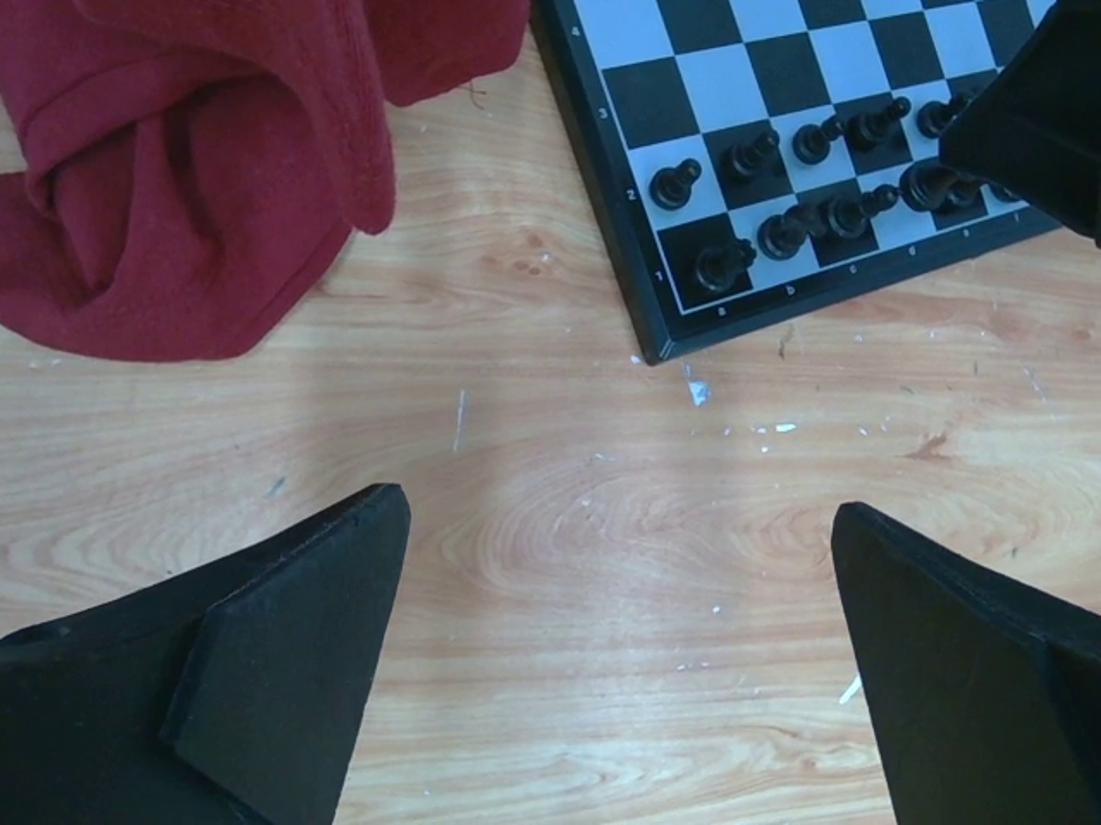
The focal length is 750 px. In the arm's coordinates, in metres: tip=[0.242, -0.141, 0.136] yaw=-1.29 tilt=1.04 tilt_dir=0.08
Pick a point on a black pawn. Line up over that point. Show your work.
Black pawn: pixel (873, 124)
Where the gripper would land: (506, 514)
Offset right in the picture ≈ 0.137 m
Offset up in the picture ≈ 0.161 m
Picture right, in the arm's axes = (cos(yaw), sin(yaw)) = (cos(-1.29), sin(-1.29)) = (0.277, -0.961)
Picture up, in the arm's axes = (-sin(yaw), cos(yaw)) = (0.961, 0.277)
Move = offset right · picture right + offset up · picture up = 0.137 · (0.277, -0.961) + 0.161 · (0.961, 0.277) = (0.193, -0.087) m
New position = tip + move = (0.242, -0.141) + (0.193, -0.087) = (0.435, -0.228) m
Length of the move = √(0.193² + (-0.087)²) = 0.212 m
Already lined up (within 0.02 m)? 0.212 ≥ 0.02, so no
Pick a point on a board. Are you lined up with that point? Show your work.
Board: pixel (680, 73)
Where the gripper would land: (506, 514)
Offset right in the picture ≈ 0.055 m
Offset up in the picture ≈ 0.170 m
Picture right, in the arm's axes = (cos(yaw), sin(yaw)) = (cos(-1.29), sin(-1.29)) = (0.277, -0.961)
Picture up, in the arm's axes = (-sin(yaw), cos(yaw)) = (0.961, 0.277)
Move = offset right · picture right + offset up · picture up = 0.055 · (0.277, -0.961) + 0.170 · (0.961, 0.277) = (0.179, -0.006) m
New position = tip + move = (0.242, -0.141) + (0.179, -0.006) = (0.421, -0.147) m
Length of the move = √(0.179² + (-0.006)²) = 0.179 m
Lined up (within 0.02 m)? 0.179 ≥ 0.02, so no
